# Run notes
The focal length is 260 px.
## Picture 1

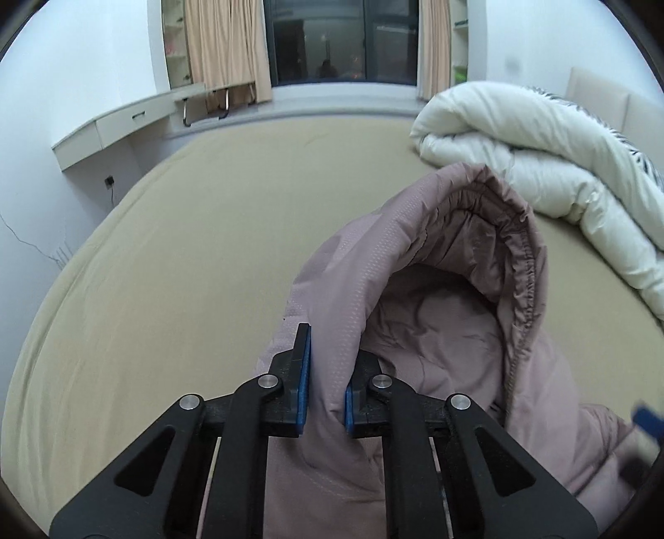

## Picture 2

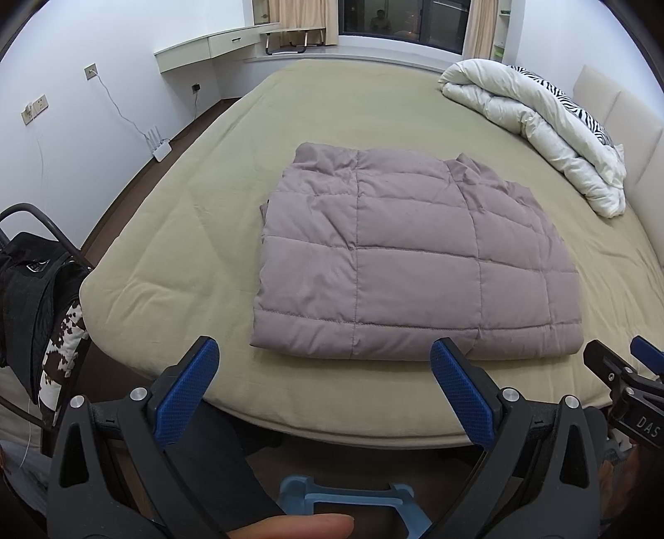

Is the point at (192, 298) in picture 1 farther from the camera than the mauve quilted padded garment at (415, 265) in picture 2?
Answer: Yep
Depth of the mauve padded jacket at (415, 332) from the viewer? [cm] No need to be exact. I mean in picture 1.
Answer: Approximately 20 centimeters
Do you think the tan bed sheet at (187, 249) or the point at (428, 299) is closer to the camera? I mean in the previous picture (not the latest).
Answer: The point at (428, 299)
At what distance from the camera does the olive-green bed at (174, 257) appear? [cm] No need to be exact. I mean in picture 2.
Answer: Approximately 32 centimeters
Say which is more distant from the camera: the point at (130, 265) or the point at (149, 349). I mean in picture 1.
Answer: The point at (130, 265)
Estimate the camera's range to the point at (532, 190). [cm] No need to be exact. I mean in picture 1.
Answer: Approximately 38 centimeters
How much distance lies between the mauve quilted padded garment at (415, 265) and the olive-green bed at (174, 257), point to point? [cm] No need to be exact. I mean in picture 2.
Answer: Approximately 32 centimeters
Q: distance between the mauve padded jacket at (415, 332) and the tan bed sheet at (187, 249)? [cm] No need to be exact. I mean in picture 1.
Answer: Approximately 31 centimeters
